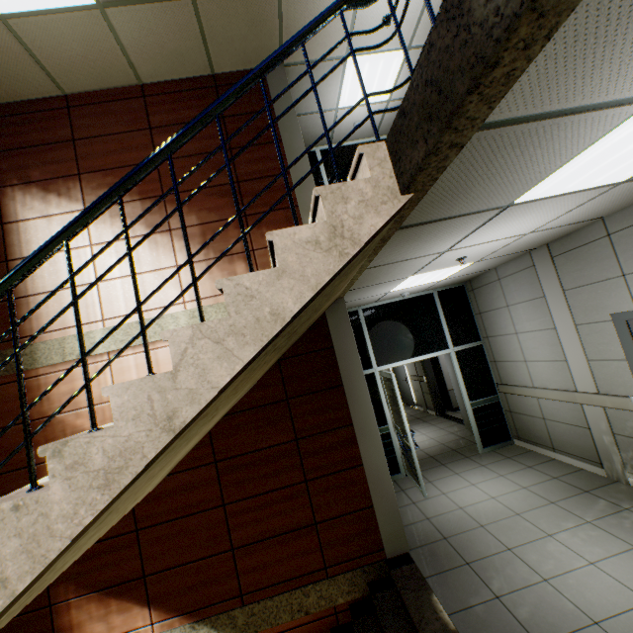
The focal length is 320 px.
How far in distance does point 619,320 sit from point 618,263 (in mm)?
673

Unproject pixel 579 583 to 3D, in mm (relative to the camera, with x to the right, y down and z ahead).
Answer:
(2374, 2410, 2861)

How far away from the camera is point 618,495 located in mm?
3912

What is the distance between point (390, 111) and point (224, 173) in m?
3.23

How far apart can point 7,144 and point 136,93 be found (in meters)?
1.80

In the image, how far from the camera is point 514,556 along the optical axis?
11.0 feet

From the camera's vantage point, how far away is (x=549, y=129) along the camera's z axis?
1.45 metres

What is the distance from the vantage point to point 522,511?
4043 millimetres

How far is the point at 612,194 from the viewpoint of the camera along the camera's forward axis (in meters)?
2.77

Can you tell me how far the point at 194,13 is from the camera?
3746mm

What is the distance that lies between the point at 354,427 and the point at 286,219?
2.90 metres

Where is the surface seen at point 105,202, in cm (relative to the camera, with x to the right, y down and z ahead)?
(-101, -55, 152)

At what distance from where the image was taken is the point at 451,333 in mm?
6363

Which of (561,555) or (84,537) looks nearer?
(84,537)

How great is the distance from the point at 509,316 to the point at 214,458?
517cm

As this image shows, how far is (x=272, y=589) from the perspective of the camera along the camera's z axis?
3.68m

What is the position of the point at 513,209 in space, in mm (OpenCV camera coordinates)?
(1561, -849, 2504)

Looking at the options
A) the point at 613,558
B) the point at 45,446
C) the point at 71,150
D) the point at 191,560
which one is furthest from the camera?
the point at 71,150

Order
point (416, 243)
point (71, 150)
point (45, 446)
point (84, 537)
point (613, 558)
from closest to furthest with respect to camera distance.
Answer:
point (45, 446) → point (84, 537) → point (416, 243) → point (613, 558) → point (71, 150)

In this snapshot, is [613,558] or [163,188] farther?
[163,188]

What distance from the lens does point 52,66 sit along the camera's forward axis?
394cm

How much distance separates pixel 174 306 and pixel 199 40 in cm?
342
